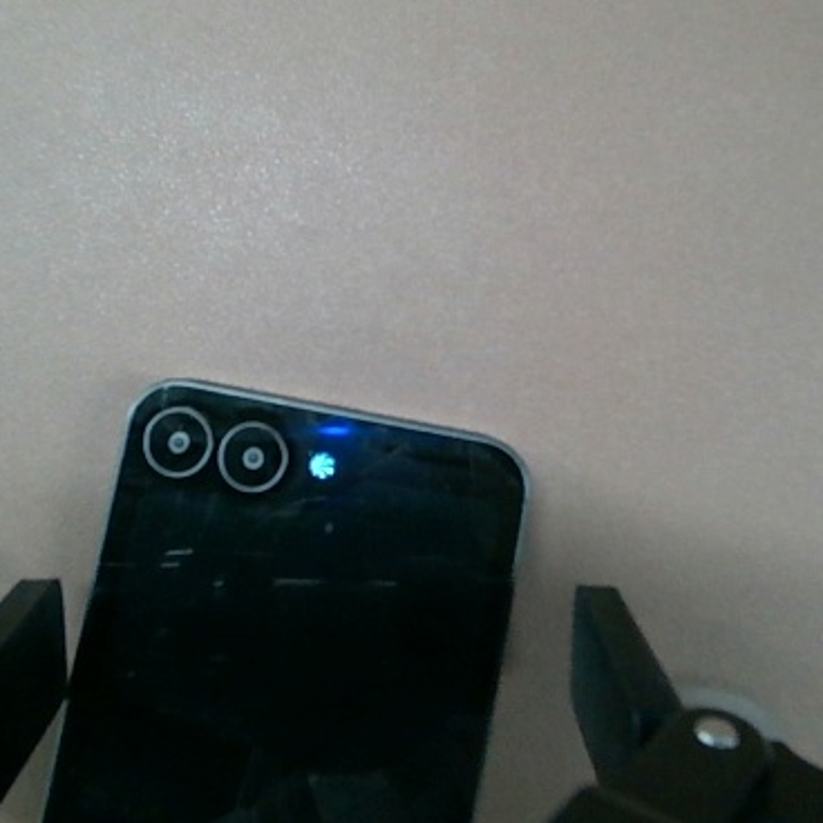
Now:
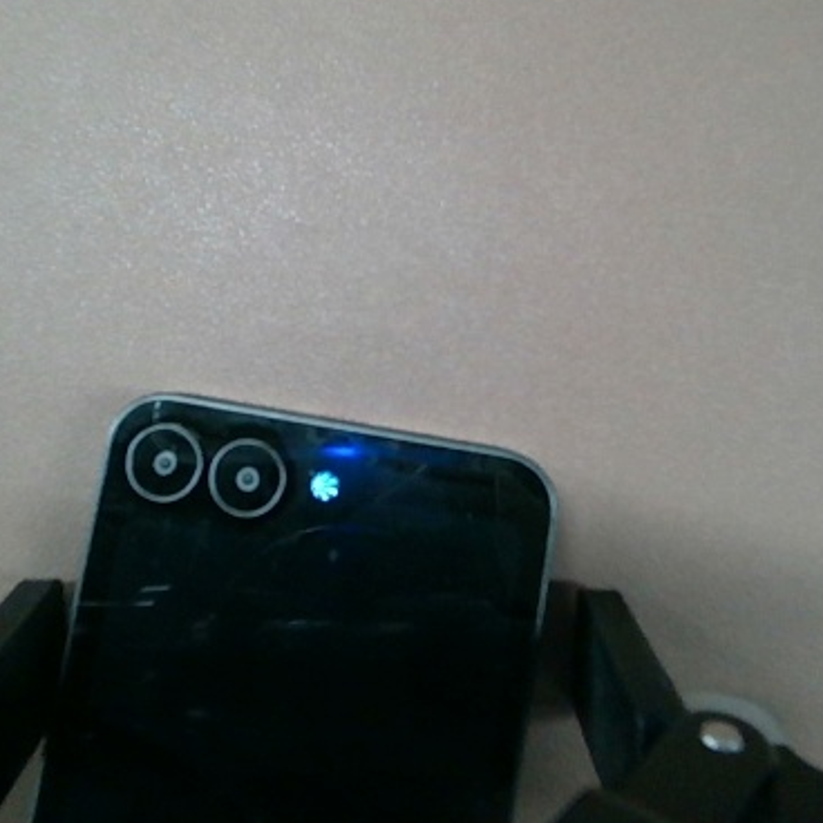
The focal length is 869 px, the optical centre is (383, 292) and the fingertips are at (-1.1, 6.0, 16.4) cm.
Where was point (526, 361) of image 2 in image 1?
[507, 355]
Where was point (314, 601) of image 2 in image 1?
[312, 564]
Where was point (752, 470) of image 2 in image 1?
[708, 459]
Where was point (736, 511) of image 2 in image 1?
[694, 496]
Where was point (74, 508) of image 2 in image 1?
[93, 482]
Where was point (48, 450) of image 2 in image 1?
[68, 429]
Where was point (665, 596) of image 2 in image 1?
[629, 572]
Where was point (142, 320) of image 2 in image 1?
[156, 312]
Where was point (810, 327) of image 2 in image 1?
[765, 330]
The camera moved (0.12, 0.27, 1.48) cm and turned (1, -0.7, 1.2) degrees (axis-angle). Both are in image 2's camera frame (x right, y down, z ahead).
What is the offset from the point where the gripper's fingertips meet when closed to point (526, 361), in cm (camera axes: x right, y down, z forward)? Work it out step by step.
Match in image 1: (507, 355)
Lens distortion: small
Without the rotation = (507, 355) rotated by (-1, 0.7, -1.2) degrees = (519, 368)
Disparity in x = 519 − 526 = -7 px, too small to triangulate
Depth by eye ≈ 15.3 cm
Right of the camera = (x − centre x) × depth / focal length = (526 − 383) × 15.3 / 869 = 2.5 cm
Down from the camera = (y − centre y) × depth / focal length = (361 − 292) × 15.3 / 869 = 1.2 cm
Offset = (right, down, depth) − fingertips = (2.5, 1.2, 15.3) − (-1.1, 6.0, 16.4) = (3.6, -4.8, -1.1) cm
Would the fingertips close on that exact spot? no
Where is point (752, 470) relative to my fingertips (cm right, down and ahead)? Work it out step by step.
Match in image 1: (708, 459)
Lens distortion: small
Without the rotation = (708, 459) rotated by (-1, 0.7, -1.2) degrees = (725, 469)
Disparity in x = 725 − 752 = -27 px
Pixels from centre = 725 − 383 = 342 px
Depth = (focal length × move right − pixels from centre × move ahead) / disparity = (869 × 0.12 − 342 × 1.48) / (-27) = (104.28 − 506.16) / (-27) = -401.88 / (-27) = 14.9 cm
Right of the camera = (x − centre x) × depth / focal length = (752 − 383) × 14.9 / 869 = 6.3 cm
Down from the camera = (y − centre y) × depth / focal length = (470 − 292) × 14.9 / 869 = 3.1 cm
Offset = (right, down, depth) − fingertips = (6.3, 3.1, 14.9) − (-1.1, 6.0, 16.4) = (7.4, -2.9, -1.5) cm
Would the fingertips close on that exact spot? no
